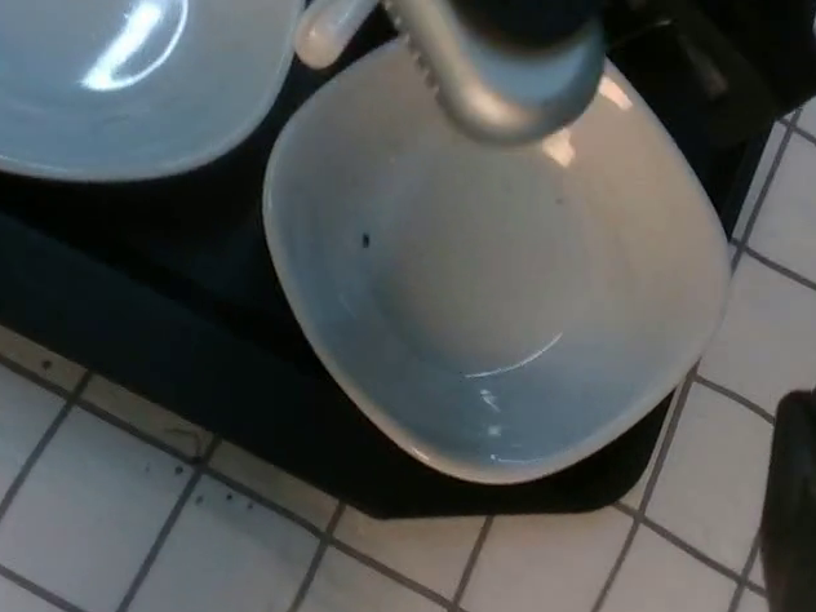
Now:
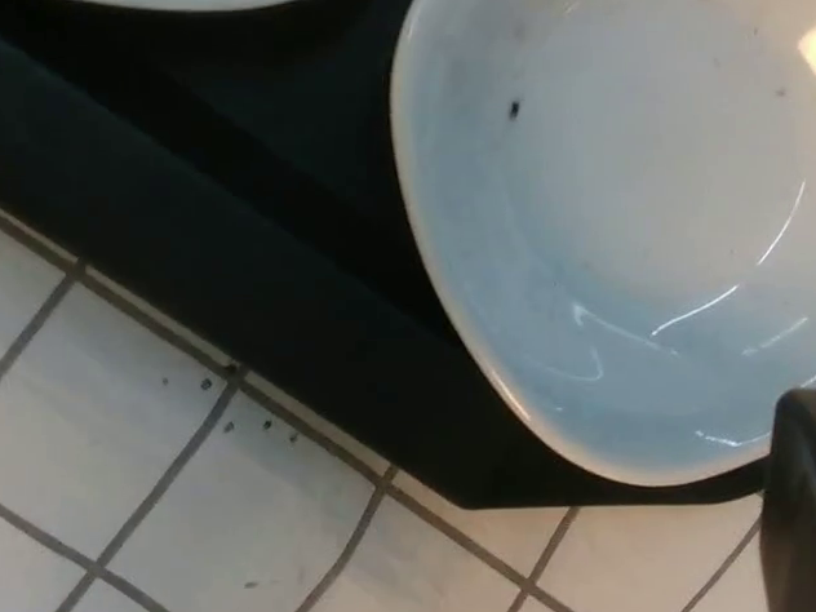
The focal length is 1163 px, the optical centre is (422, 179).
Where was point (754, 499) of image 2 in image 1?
[628, 503]
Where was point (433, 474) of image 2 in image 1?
[359, 498]
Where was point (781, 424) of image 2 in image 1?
on the gripper
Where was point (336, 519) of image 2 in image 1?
[291, 565]
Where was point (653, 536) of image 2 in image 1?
[547, 553]
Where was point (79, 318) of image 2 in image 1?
[79, 430]
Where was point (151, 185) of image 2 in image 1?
[120, 306]
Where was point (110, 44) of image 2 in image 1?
[84, 229]
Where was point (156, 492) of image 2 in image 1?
[149, 558]
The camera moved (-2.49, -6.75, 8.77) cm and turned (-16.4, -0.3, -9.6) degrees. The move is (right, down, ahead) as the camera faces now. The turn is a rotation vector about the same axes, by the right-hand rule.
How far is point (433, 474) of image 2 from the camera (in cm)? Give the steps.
Same point in image 1: (359, 498)
Lens distortion: small
With the camera's turn undone = (359, 498) rotated by (16.4, 0.3, 9.6) degrees = (344, 145)
Disparity in y = 145 - 474 = -329 px
Pixels from centre = 145 - 179 = -34 px
Depth = (focal length × move down - pixels from centre × move ahead) / disparity = (1163 × (-6.75) - (-34) × 8.77) / (-329) = (-7850.25 - (-298.18)) / (-329) = -7552.07 / (-329) = 23.0 cm
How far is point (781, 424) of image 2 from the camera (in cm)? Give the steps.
Same point in image 1: it moves with the camera, so can't triangulate
Depth ≈ 11.3 cm
